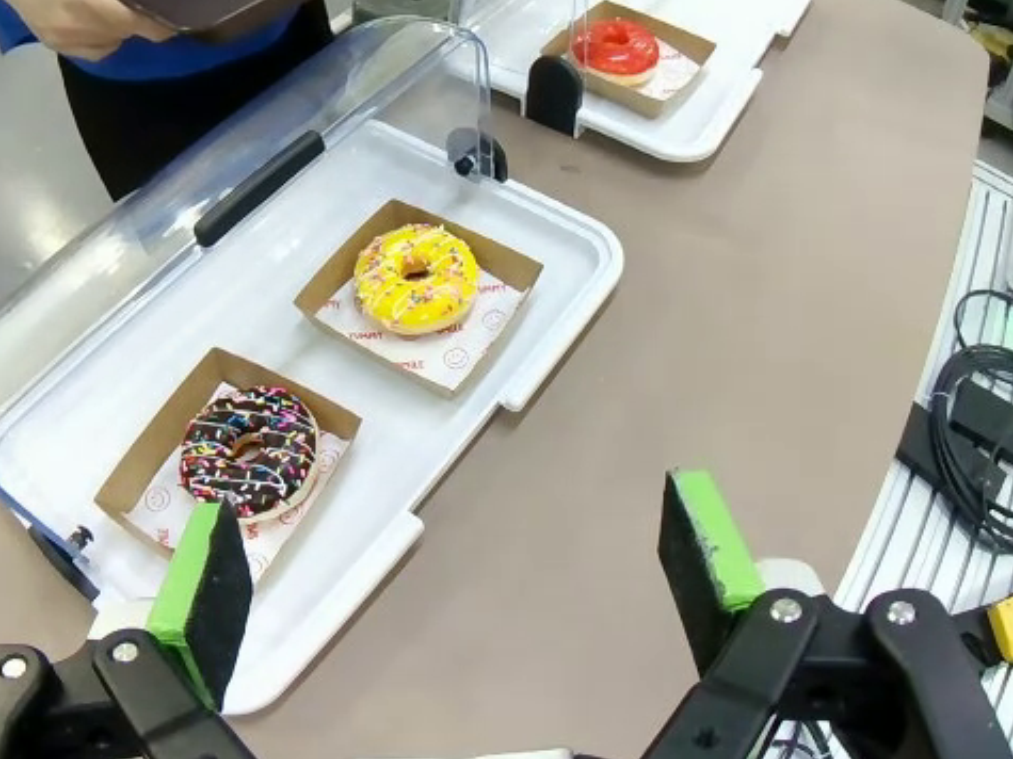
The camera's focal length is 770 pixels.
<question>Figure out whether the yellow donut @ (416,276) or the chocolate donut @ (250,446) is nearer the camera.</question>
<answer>the chocolate donut</answer>
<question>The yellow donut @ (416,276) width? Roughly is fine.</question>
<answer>4 inches</answer>
